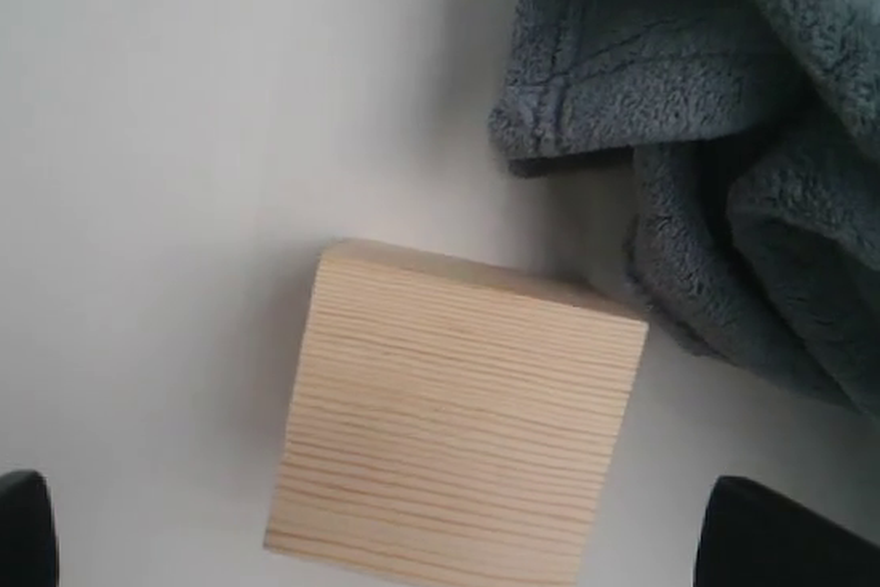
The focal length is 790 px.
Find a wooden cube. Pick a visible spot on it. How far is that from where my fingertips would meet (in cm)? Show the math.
Where the fingertips would meet: pixel (376, 573), depth ≈ 12.0 cm
Wooden cube: pixel (456, 423), depth ≈ 18.9 cm
Ahead = object depth - fingertip depth = 18.9 - 12.0 = 6.9 cm
Right of the fingertips ≈ 2.0 cm
Down from the fingertips ≈ -1.7 cm
Total distance = √(ahead² + right² + down²) = √(6.9² + 2.0² + (-1.7)²) = 7.4 cm
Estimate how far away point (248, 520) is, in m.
0.288
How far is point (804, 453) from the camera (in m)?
0.265
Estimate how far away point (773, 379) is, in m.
0.220
